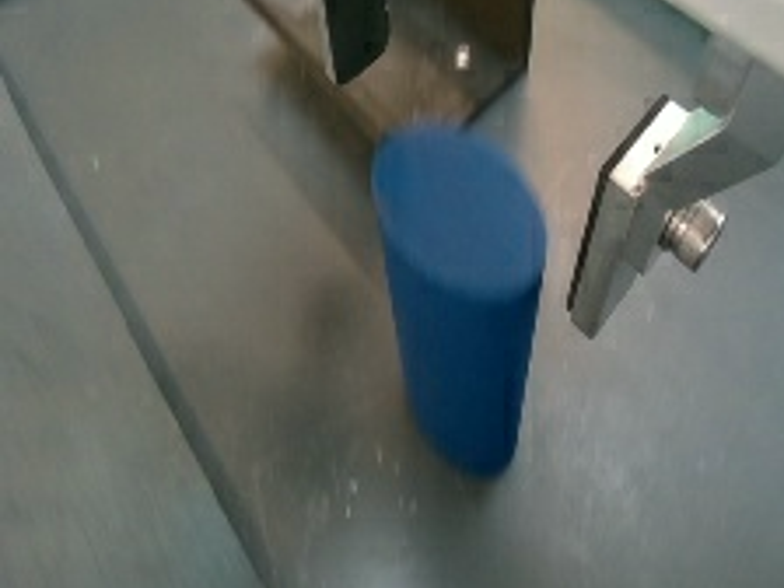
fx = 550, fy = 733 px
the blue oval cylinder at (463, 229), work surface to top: 10.1 cm.
